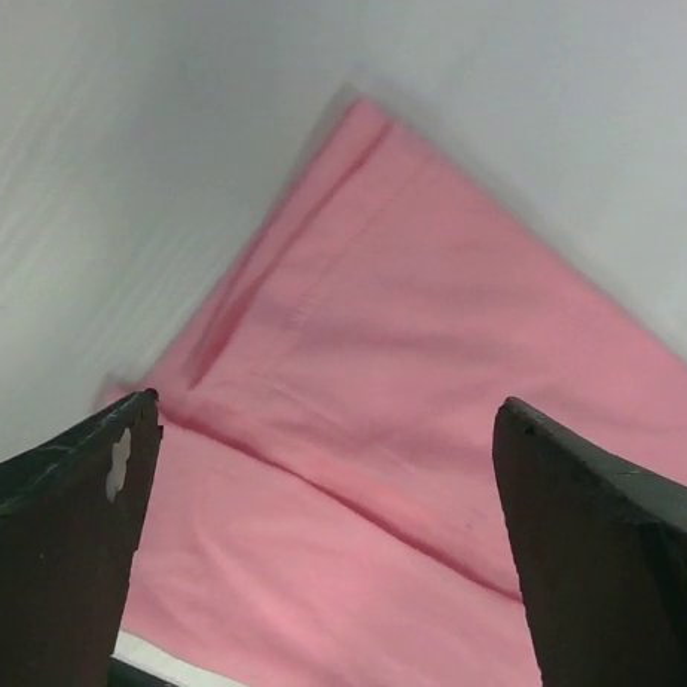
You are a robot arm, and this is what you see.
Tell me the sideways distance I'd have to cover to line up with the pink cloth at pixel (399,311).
3.0 cm right
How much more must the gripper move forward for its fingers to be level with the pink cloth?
about 8.2 cm
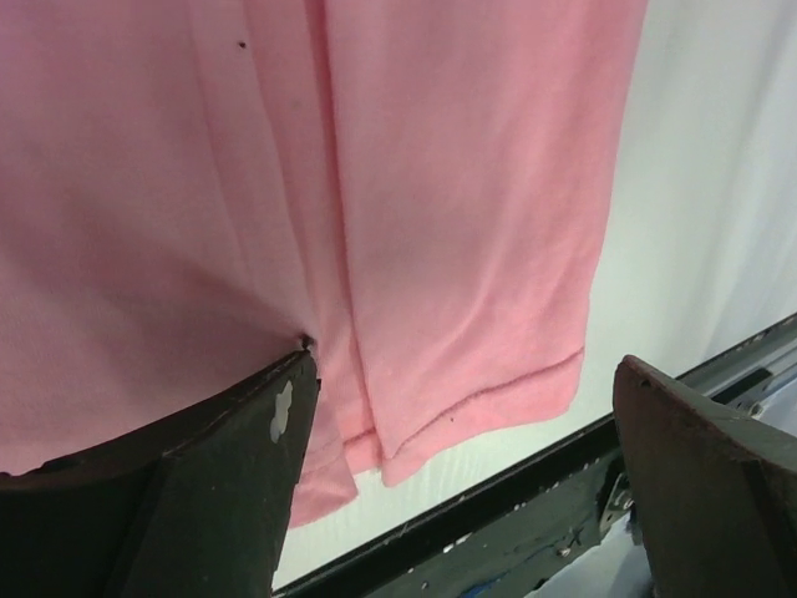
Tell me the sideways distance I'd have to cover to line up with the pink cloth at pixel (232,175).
4.8 cm left
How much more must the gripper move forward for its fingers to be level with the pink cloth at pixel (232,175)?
about 1.1 cm
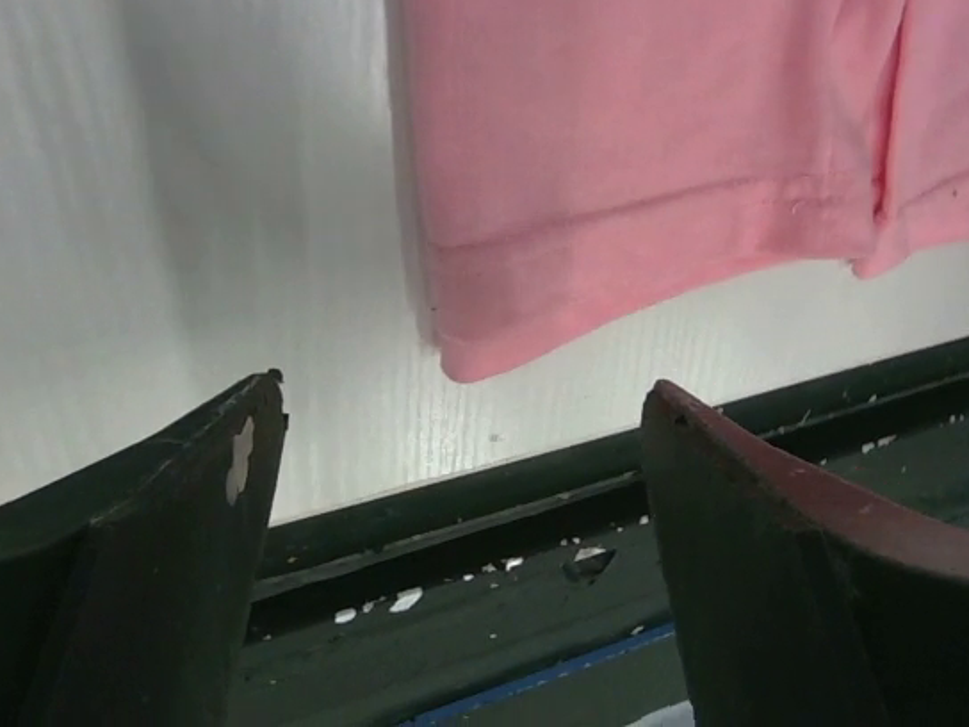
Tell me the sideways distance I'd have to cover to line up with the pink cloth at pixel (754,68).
7.0 cm right
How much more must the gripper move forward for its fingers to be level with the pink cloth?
about 7.5 cm
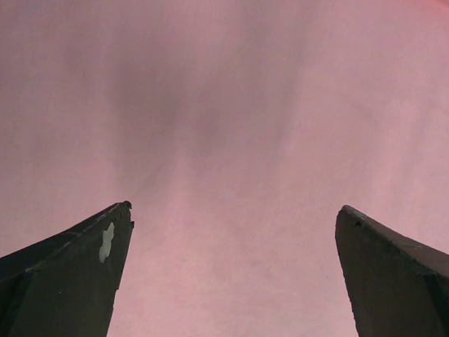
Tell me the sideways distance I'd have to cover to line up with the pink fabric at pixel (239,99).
0.5 cm right
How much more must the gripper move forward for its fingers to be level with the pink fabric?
about 7.6 cm
